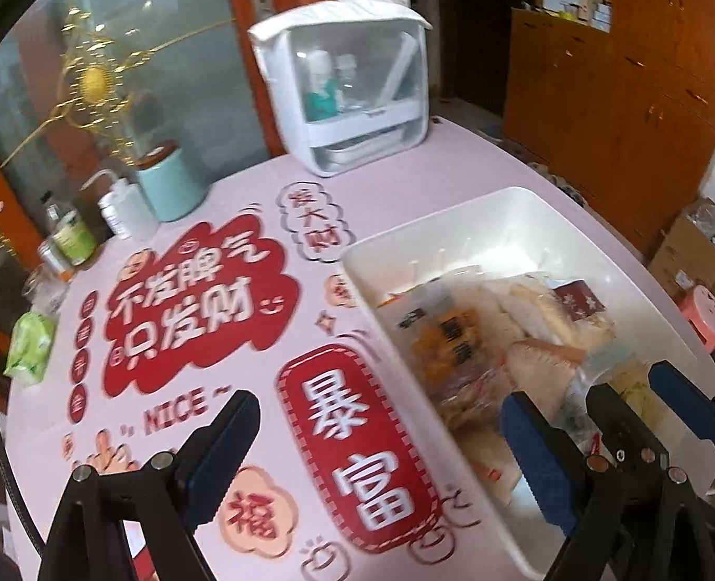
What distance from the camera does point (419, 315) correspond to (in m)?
0.261

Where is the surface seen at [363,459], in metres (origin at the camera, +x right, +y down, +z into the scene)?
(0.004, 0.152, 0.261)

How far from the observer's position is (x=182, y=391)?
1.064 ft

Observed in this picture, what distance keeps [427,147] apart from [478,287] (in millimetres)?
438

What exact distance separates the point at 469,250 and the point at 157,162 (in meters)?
0.537

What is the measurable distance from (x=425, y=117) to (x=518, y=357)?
509mm

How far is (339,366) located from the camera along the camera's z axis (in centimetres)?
32.5

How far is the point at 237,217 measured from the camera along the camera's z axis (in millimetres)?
520

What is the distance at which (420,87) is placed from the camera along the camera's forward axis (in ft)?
1.641

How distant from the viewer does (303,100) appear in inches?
16.99

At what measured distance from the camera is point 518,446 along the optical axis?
88mm

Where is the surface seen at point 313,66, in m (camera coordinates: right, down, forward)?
(-0.075, -0.360, 0.422)

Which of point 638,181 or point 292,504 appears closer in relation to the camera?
point 292,504

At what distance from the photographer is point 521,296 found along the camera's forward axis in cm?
26.9

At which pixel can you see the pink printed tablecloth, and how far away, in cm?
[195, 319], 39.0 cm

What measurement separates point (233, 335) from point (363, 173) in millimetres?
360

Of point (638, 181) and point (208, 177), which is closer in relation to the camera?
point (208, 177)

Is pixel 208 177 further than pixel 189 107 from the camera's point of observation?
Yes
